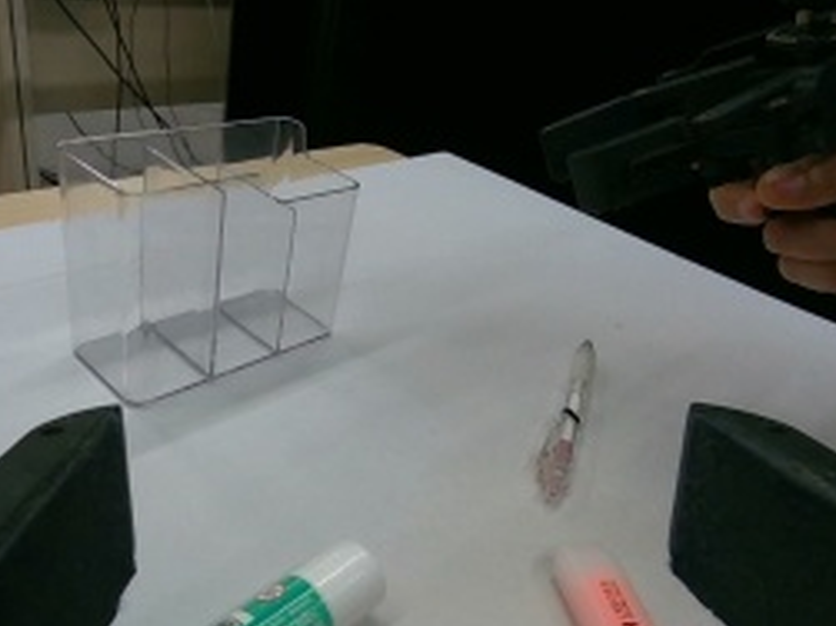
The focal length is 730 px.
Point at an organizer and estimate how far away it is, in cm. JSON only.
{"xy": [208, 211], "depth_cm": 29.1}
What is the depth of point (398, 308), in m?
0.440
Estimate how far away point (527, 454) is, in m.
0.344
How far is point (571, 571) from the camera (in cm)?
27.1
